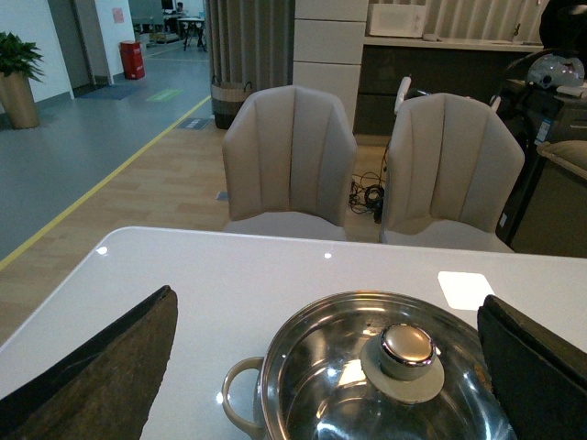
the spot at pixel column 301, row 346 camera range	382 mm
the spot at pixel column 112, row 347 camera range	73 mm
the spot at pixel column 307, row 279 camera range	680 mm
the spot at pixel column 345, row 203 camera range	1366 mm
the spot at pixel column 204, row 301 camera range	620 mm
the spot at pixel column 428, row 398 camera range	287 mm
